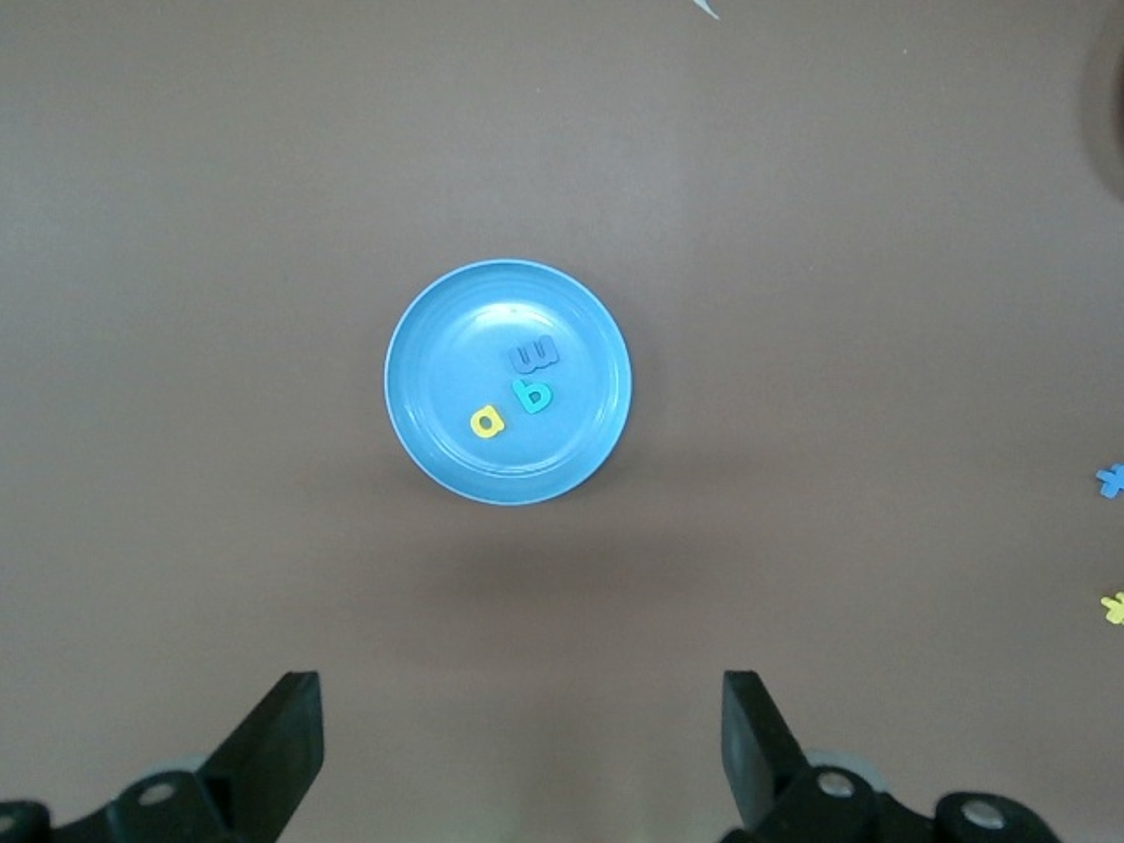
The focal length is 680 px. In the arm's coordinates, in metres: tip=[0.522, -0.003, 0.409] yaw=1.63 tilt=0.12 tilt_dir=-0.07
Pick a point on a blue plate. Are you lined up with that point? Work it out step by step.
Blue plate: at (510, 373)
Going straight down, the gripper lands at: (562, 402)
Error right in the image: about -0.043 m
Error up in the image: about 0.025 m
Image right, in the arm's axes = (cos(yaw), sin(yaw)) = (cos(1.63), sin(1.63)) = (-0.059, 0.998)
Image up, in the arm's axes = (-sin(yaw), cos(yaw)) = (-0.998, -0.059)
Move = error right * image right + error up * image up = -0.043 * (-0.059, 0.998) + 0.025 * (-0.998, -0.059) = (-0.022, -0.044) m
Target = tip + move = (0.522, -0.003) + (-0.022, -0.044) = (0.500, -0.047) m
Length of the move = sqrt((-0.022)^2 + (-0.044)^2) = 0.049 m
Lined up (within 0.02 m)? 0.049 >= 0.02, so no
